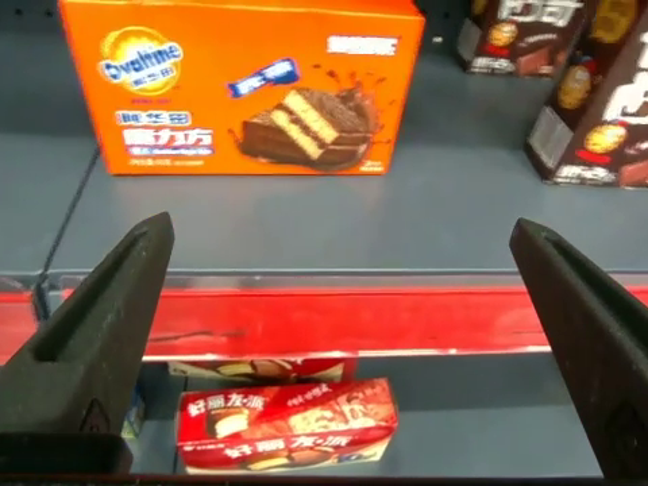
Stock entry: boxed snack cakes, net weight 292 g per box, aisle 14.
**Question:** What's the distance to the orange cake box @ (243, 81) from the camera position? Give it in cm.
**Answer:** 24

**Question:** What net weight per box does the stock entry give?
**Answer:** The stock entry gives a net weight of 292 g per box.

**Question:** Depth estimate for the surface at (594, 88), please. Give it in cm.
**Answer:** 26

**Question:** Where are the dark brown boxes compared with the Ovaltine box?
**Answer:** To its right, on the same shelf

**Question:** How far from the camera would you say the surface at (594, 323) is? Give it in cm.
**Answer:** 9

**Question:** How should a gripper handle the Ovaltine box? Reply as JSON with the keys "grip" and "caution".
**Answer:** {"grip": "hold it gently by two opposite sides", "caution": "do not squeeze hard, as the carton could crush"}

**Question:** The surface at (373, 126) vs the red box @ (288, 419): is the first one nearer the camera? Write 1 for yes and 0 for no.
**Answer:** 1

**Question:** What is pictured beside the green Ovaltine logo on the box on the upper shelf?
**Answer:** The logo is blue, white and yellow, not green; a layered cake is pictured

